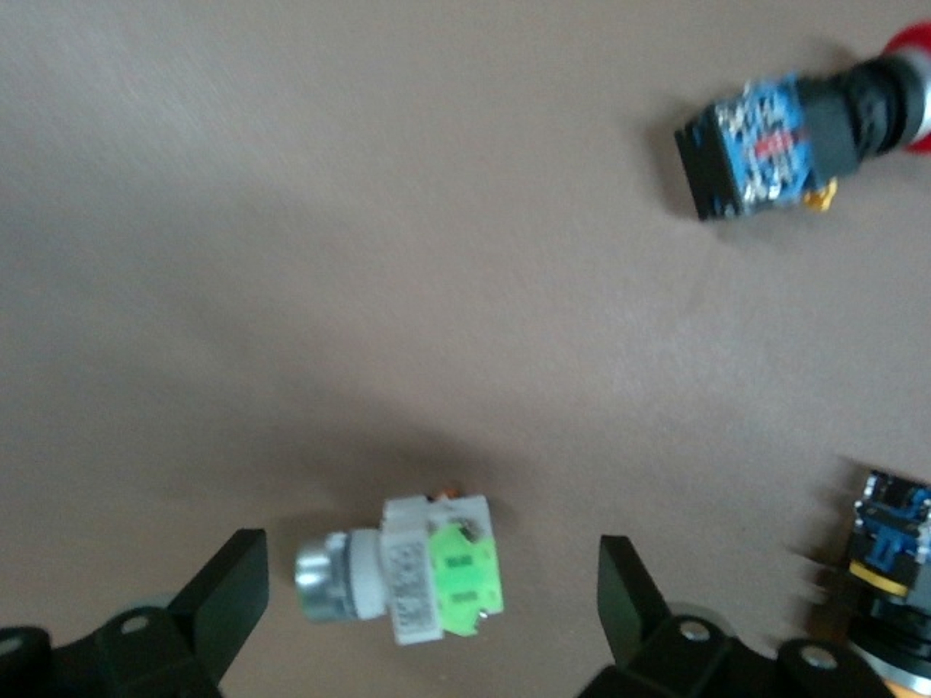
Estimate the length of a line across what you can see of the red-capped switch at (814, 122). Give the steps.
True span ≈ 3.3 cm
Endpoints: (798, 75), (836, 184)
Span in pixels = √((836 − 798)² + (184 − 75)²) = 115 px
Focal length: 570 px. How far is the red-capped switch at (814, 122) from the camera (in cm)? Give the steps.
Distance from the camera = focal length × true span ÷ span in pixels = 570 × 3.3 ÷ 115 = 16.4 cm
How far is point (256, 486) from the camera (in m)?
0.191
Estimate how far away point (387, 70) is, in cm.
17.7
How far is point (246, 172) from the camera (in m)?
0.178
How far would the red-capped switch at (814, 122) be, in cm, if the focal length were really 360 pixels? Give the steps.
Distance from the camera = focal length × true span ÷ span in pixels = 360 × 3.3 ÷ 115 = 10.3 cm
